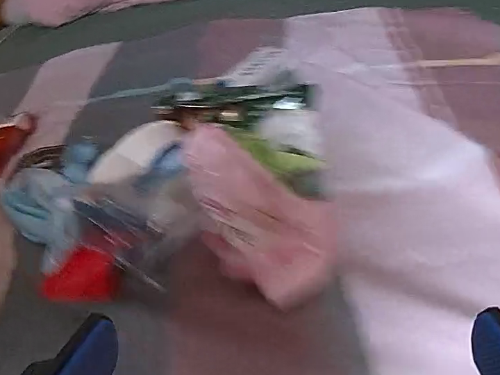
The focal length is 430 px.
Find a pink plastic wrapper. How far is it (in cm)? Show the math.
Location: (270, 239)
Opposite edges: (220, 260), (276, 179)
Span in the image = sqrt((276 - 220)**2 + (260 - 179)**2) = 98 px
Actual span ~ 6.4 cm
Distance from the camera = focal length * actual span / span in the image = 430 * 6.4 / 98 = 28.1 cm
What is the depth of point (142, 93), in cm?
48.8
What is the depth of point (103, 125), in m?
0.445
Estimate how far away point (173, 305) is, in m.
0.273
